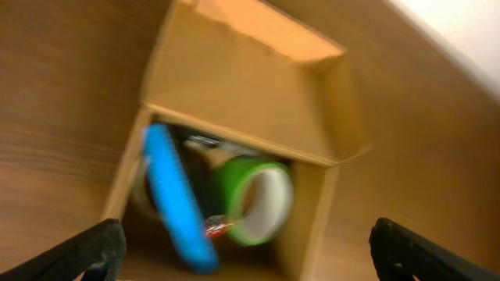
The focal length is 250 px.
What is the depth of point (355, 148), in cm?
25.1
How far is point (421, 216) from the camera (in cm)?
48.1
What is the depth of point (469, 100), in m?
0.54
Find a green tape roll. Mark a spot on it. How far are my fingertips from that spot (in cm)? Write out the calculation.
Where the fingertips would meet: at (248, 230), depth: about 9.5 cm
Green tape roll: at (255, 225), depth: about 29.8 cm
Forward = object depth - fingertip depth = 29.8 - 9.5 = 20.3 cm
Right of the fingertips: about 0.7 cm
Down from the fingertips: about 6.6 cm
Distance = sqrt(forward^2 + right^2 + down^2) = sqrt(20.3^2 + 0.7^2 + 6.6^2) = 21.4 cm
